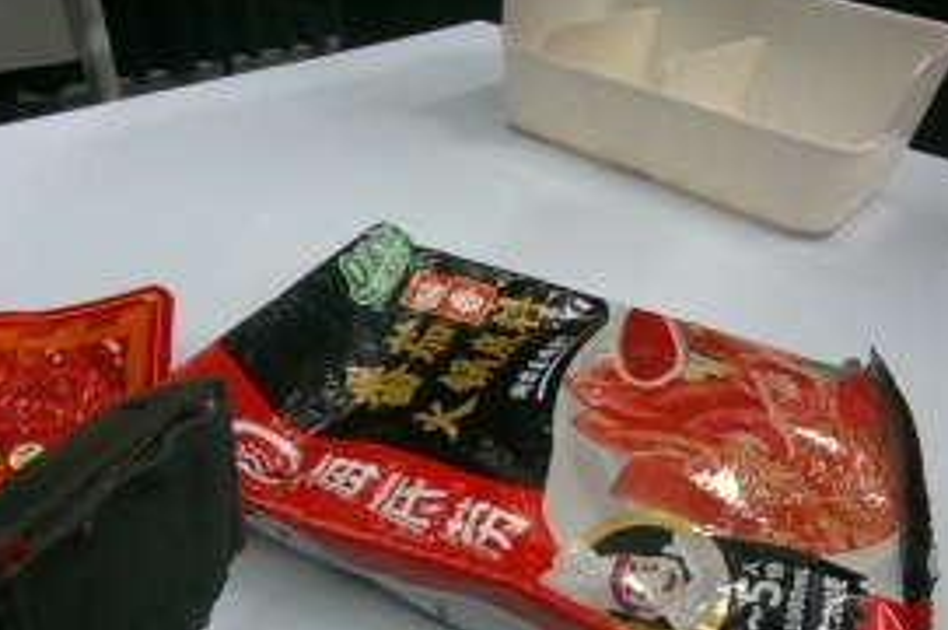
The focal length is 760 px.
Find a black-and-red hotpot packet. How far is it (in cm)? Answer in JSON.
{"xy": [624, 484], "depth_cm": 19.2}
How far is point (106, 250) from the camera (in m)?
0.30
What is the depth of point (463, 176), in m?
0.40
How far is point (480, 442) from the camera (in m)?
0.21
